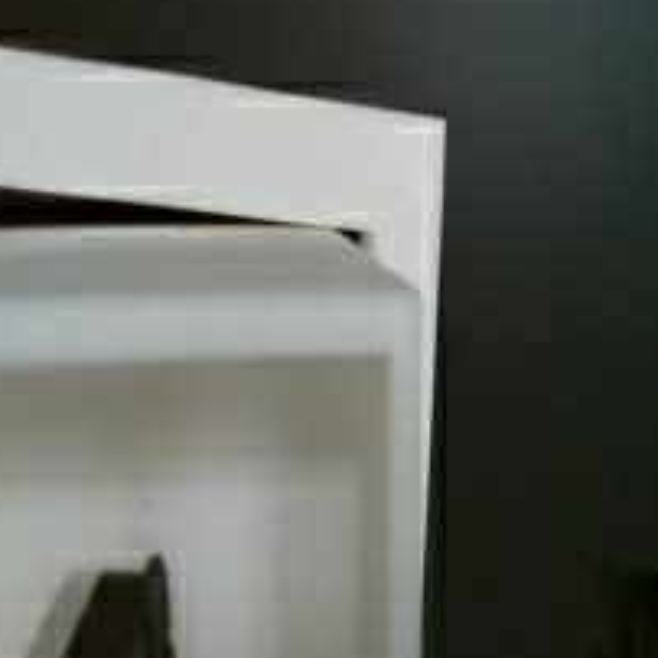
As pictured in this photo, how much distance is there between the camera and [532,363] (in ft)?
0.628

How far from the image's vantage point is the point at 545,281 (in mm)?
189

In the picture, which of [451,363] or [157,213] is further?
[451,363]

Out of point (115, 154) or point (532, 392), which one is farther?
point (532, 392)

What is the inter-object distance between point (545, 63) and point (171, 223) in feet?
0.436

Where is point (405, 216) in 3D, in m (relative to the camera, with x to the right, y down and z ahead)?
(0.023, -0.019, 0.153)

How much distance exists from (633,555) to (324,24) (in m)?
0.167

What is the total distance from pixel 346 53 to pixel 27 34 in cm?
10.1

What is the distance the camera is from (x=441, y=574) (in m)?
0.194

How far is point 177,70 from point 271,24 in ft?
0.105

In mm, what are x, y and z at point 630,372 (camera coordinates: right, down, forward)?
(117, 10, 196)

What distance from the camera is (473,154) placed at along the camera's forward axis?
0.601ft

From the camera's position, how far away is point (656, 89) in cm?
18.8

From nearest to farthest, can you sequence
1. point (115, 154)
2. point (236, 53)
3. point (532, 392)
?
point (115, 154) < point (236, 53) < point (532, 392)

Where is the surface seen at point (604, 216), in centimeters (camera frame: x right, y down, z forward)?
(10.3, -2.4, 19.0)

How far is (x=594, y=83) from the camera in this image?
18.6cm

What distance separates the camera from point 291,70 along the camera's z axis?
0.174 meters

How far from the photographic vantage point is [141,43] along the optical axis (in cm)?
16.9

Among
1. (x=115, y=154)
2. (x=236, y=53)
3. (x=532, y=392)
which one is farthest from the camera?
(x=532, y=392)

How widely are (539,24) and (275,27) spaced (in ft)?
0.306

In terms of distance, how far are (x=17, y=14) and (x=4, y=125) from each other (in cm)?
3.8

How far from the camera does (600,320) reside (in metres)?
0.193

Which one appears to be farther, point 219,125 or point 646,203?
point 646,203
